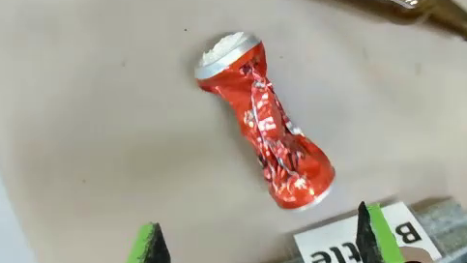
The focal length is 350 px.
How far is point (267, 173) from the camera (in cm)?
24.0
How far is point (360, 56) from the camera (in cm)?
27.7
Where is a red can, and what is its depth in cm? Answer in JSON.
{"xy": [264, 121], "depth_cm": 22.9}
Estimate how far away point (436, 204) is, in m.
0.317
